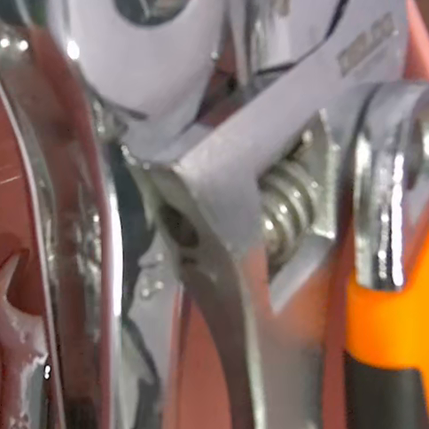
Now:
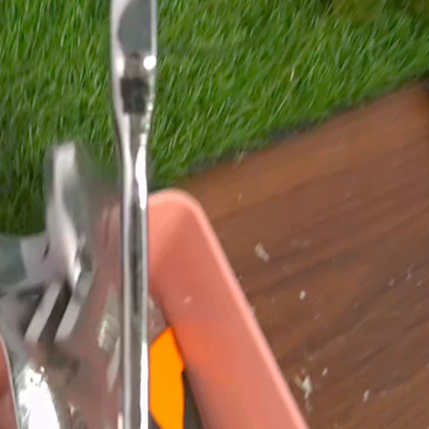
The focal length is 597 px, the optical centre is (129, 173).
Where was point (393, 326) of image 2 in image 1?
out of view
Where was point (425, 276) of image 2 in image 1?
out of view
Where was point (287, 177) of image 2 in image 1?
out of view
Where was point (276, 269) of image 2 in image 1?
hidden
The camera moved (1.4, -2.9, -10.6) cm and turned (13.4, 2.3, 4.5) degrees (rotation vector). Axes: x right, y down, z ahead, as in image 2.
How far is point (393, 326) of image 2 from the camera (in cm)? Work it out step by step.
Match in image 1: out of view, so can't triangulate
Depth by eye ≈ 32.6 cm
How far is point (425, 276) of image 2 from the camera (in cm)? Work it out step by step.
Match in image 1: out of view, so can't triangulate
Depth by eye ≈ 34.5 cm
